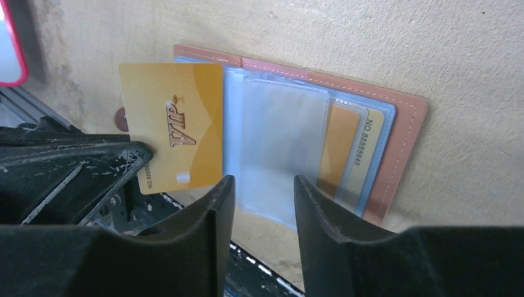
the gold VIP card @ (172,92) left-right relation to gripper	left
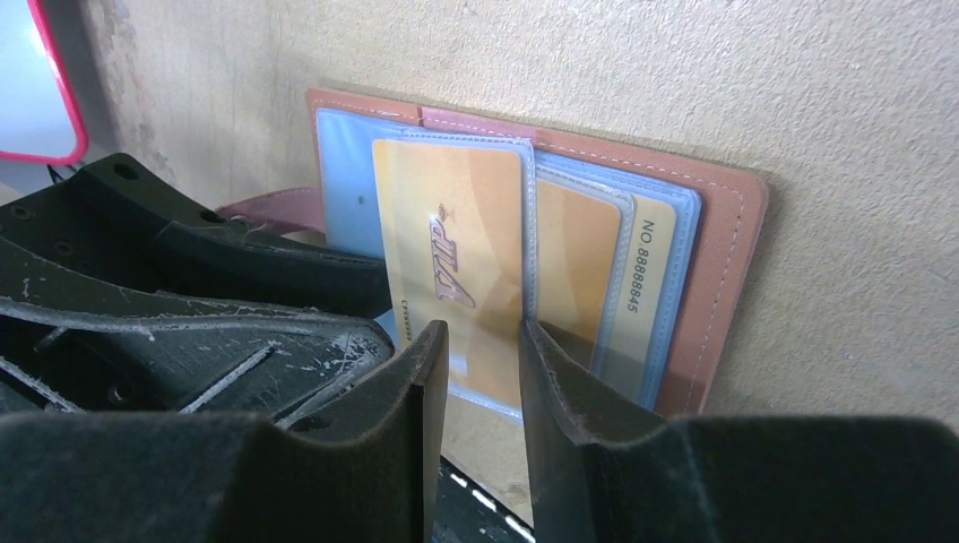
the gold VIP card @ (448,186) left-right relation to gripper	left
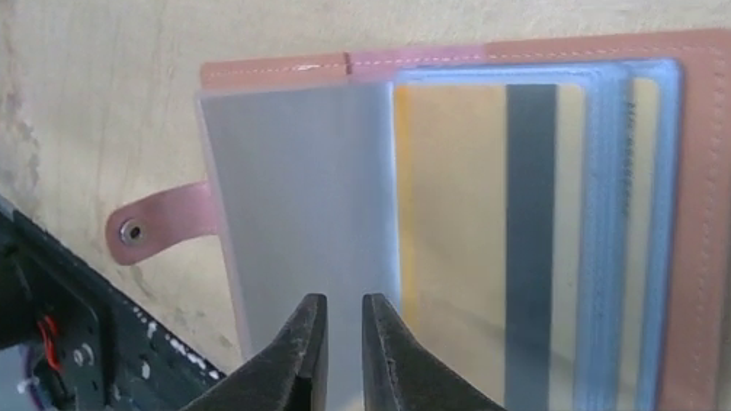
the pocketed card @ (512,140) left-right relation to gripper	right
